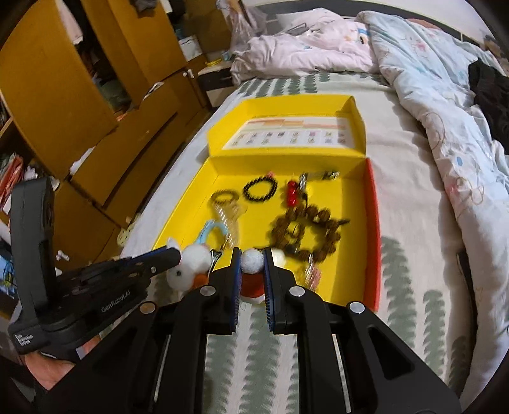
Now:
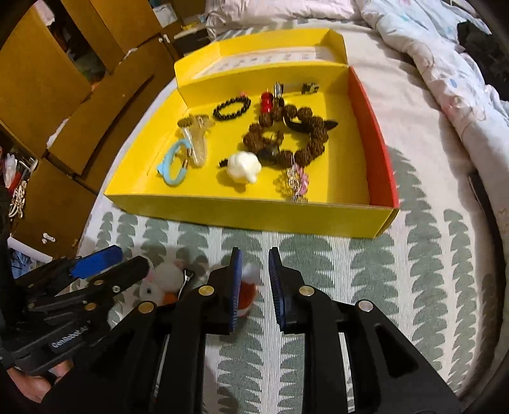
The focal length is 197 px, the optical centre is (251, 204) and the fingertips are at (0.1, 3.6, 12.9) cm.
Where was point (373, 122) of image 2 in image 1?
[376, 226]
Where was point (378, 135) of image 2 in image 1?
[377, 239]
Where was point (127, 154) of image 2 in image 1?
[166, 224]
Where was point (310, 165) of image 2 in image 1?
[323, 261]
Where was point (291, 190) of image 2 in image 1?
[307, 283]
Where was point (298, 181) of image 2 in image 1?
[313, 276]
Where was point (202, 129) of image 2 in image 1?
[236, 214]
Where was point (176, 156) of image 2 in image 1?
[211, 232]
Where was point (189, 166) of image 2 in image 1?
[226, 248]
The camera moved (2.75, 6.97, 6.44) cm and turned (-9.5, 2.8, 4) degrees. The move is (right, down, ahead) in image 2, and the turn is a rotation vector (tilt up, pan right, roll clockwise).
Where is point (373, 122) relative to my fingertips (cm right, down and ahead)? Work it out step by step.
Match in image 1: (376, 226)
Lens distortion: too large to triangulate
Depth by eye ≈ 15.1 cm
Right of the camera ≈ 11.7 cm
Down from the camera ≈ -7.9 cm
Offset = (right, down, depth) - fingertips = (11.7, -7.9, 15.1) - (0.1, 3.6, 12.9) = (11.6, -11.5, 2.2) cm
If I closed now, would that point be between the fingertips? no
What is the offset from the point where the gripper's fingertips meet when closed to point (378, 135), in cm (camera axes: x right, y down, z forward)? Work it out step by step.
Match in image 1: (377, 239)
Lens distortion: too large to triangulate
Depth by eye ≈ 14.0 cm
Right of the camera ≈ 11.2 cm
Down from the camera ≈ -6.2 cm
Offset = (right, down, depth) - fingertips = (11.2, -6.2, 14.0) - (0.1, 3.6, 12.9) = (11.1, -9.8, 1.1) cm
If I closed now, would that point be between the fingertips? no
